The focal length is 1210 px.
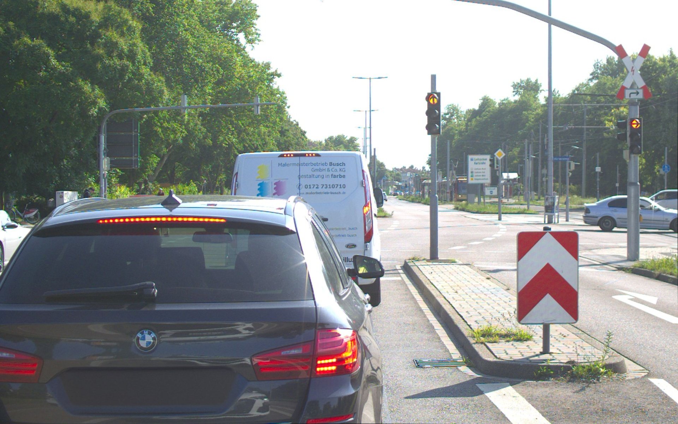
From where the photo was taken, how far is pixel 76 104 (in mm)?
55043

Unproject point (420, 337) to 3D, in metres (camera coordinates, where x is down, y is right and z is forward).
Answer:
(1.31, 0.85, 12.22)

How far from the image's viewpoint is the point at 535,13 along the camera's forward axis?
87.9ft

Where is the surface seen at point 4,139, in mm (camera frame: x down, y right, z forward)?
(-3211, -15713, 57197)

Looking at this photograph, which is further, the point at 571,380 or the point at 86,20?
the point at 86,20

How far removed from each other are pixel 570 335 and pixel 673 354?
0.98 meters

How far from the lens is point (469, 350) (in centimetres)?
1136

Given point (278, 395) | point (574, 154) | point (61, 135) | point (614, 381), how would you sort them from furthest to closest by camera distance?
point (61, 135) → point (574, 154) → point (614, 381) → point (278, 395)

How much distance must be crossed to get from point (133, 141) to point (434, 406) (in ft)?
188

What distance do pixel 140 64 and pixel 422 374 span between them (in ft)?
166

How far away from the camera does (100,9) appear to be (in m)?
58.2

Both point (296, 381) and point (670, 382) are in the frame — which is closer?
point (296, 381)

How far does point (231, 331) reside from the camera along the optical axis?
4.52 metres

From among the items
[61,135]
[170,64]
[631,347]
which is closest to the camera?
[631,347]

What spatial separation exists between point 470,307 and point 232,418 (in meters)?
9.90

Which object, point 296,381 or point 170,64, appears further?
point 170,64

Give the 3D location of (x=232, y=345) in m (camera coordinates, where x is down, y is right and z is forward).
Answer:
(0.51, -0.39, 4.52)

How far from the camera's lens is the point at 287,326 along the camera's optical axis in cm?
459

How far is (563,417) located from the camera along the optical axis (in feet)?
26.5

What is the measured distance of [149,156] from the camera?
72874mm

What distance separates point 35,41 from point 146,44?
605cm

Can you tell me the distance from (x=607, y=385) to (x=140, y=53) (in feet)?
172

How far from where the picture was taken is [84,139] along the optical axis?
2224 inches
